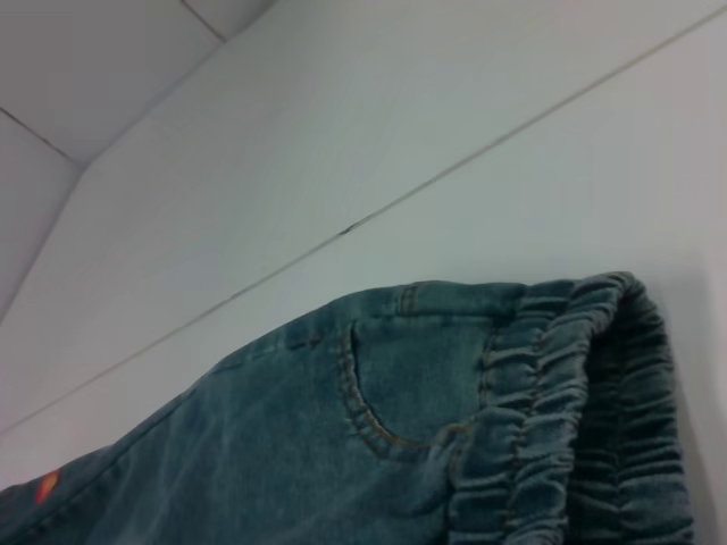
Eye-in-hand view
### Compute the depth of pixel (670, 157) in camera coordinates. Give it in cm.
29.4 centimetres

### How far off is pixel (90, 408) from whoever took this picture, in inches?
22.8 inches

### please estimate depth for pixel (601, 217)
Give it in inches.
11.9 inches

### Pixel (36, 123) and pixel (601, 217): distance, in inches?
41.0 inches

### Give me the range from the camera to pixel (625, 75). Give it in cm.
34.7 centimetres

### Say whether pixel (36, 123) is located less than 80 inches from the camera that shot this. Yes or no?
Yes

